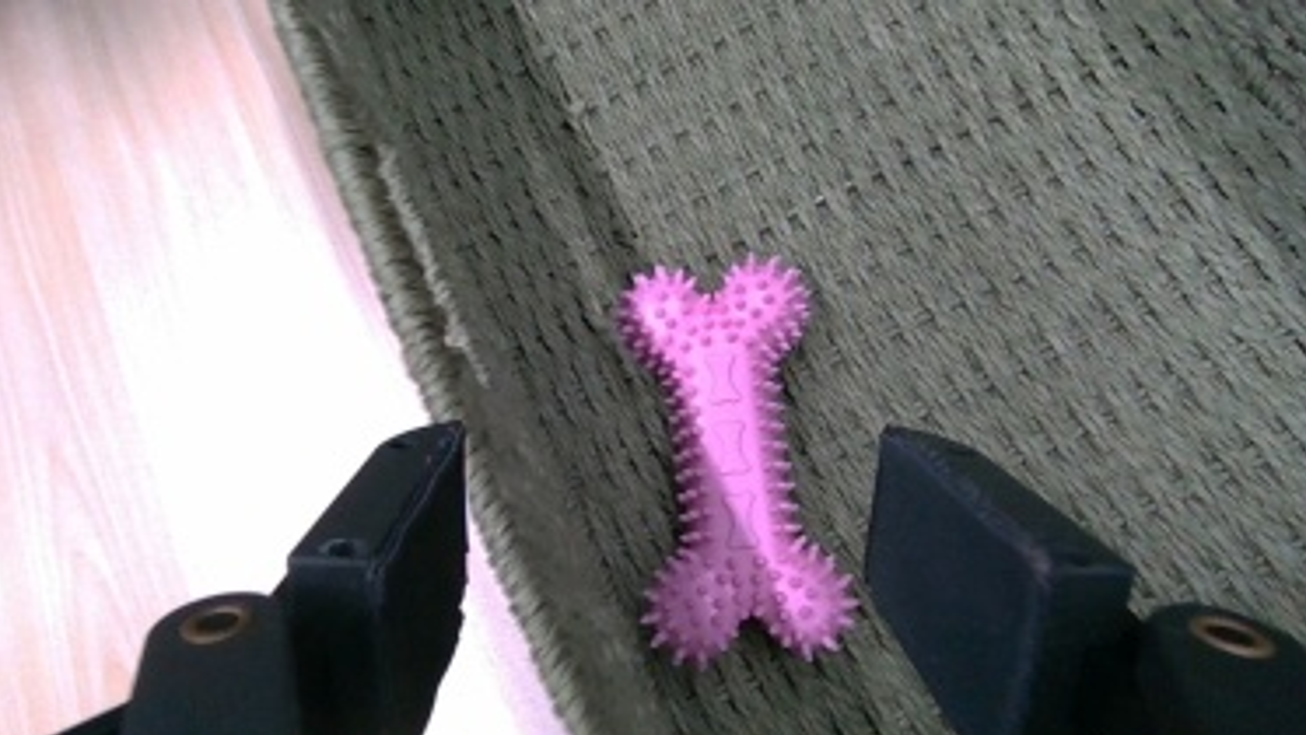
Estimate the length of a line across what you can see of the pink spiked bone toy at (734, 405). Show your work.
Actual span ≈ 10.0 cm
Endpoints: (726, 275), (749, 618)
Span in pixels = √((749 − 726)² + (618 − 275)²) = 344 px
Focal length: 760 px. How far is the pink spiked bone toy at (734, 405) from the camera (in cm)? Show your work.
Distance from the camera = focal length × actual span / span in pixels = 760 × 10.0 / 344 = 22.1 cm
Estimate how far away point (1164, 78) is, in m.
0.25
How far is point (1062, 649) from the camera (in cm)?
6.8
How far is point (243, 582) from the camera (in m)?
0.27
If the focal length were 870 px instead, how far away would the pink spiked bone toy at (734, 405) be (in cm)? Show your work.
Distance from the camera = focal length × actual span / span in pixels = 870 × 10.0 / 344 = 25.3 cm
